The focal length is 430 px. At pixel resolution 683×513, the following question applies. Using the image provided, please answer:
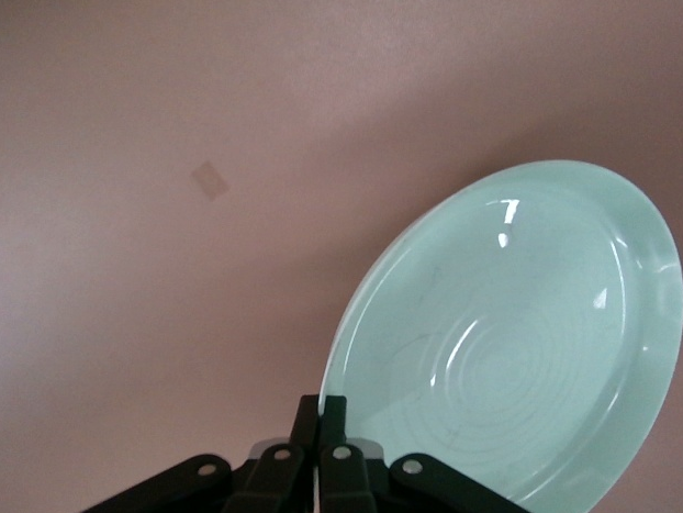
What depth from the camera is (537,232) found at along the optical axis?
168 millimetres

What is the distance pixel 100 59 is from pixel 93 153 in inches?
3.12

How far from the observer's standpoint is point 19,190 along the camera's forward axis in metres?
0.409

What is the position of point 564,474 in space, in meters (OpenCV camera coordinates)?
(0.111, 0.108, 0.207)

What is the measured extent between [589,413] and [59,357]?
21.00 inches

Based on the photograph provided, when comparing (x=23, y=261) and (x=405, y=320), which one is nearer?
(x=405, y=320)

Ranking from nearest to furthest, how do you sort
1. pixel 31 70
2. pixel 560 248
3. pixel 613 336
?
pixel 560 248
pixel 613 336
pixel 31 70

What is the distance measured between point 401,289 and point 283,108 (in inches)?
9.02

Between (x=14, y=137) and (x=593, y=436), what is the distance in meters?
0.497

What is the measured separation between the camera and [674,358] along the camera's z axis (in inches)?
7.61

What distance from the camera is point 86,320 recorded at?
0.461m

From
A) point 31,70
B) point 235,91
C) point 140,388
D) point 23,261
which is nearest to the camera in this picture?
point 235,91

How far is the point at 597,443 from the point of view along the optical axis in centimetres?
20.5

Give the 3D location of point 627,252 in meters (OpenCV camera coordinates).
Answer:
(0.125, -0.002, 0.182)

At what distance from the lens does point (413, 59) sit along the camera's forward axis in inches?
11.97

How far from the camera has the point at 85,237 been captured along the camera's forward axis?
1.368 ft

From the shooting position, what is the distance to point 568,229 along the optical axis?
0.561ft

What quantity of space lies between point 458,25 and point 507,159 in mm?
101

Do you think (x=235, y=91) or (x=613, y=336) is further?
(x=235, y=91)

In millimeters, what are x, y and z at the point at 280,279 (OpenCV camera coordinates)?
(-56, 21, 397)

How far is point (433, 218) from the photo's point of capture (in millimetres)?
149

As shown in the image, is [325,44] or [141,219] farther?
[141,219]

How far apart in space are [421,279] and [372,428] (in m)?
0.063
